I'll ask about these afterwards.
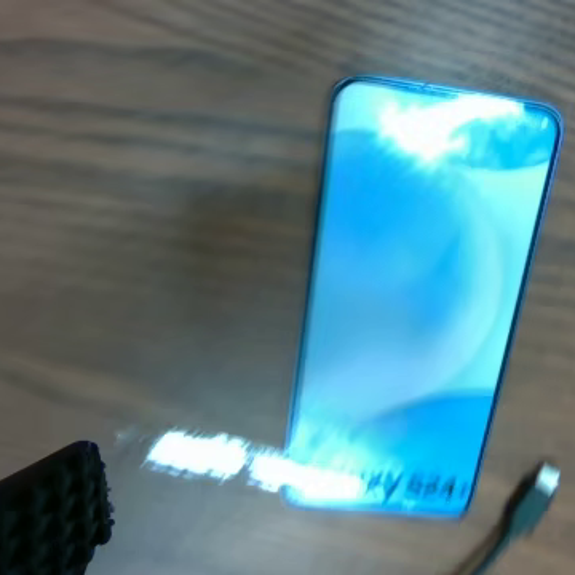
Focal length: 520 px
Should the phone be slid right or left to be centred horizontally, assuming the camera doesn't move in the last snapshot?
left
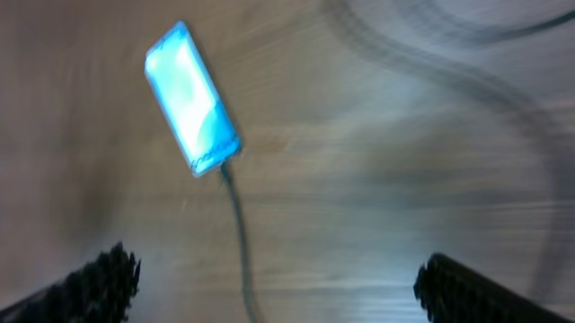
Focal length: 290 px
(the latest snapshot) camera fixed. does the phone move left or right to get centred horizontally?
right
